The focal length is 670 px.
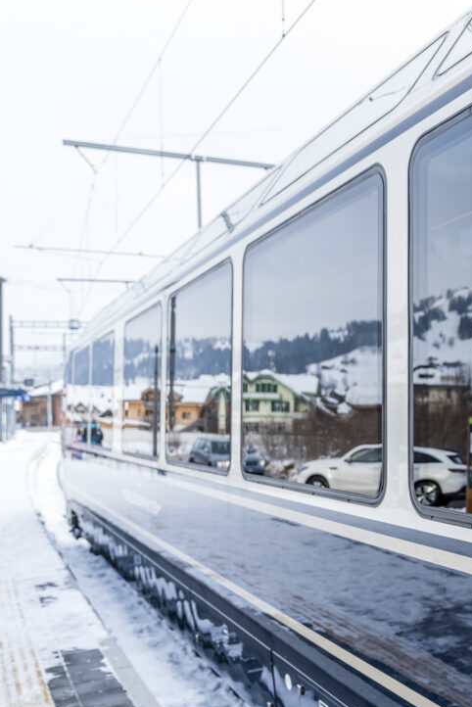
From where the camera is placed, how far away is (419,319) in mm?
2307

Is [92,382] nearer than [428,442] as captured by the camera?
No

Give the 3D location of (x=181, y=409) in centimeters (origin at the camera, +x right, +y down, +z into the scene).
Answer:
(-39, 41, 480)

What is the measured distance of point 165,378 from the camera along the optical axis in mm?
5171

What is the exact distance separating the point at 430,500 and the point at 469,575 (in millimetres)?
274

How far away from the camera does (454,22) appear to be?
2.41 m

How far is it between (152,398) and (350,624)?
3250 mm

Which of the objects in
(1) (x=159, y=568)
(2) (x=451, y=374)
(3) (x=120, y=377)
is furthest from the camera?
(3) (x=120, y=377)

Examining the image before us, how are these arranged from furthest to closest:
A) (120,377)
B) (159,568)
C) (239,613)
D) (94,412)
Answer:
(94,412), (120,377), (159,568), (239,613)

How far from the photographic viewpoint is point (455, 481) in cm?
212

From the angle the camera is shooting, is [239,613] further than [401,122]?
Yes

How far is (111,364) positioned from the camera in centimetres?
722

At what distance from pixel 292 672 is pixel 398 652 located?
745 millimetres

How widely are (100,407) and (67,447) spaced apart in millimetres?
3036

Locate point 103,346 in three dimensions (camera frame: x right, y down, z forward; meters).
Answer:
(-1.53, -0.08, 7.72)

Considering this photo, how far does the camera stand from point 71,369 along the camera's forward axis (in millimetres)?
10348

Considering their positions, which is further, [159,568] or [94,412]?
[94,412]

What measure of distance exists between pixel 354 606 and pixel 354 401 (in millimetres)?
790

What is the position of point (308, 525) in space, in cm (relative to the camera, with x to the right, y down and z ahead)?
(32, 76, 291)

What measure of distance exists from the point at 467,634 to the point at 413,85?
6.23 feet

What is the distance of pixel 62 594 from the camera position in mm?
6247

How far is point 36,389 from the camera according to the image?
71.6 metres

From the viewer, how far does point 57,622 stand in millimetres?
5443
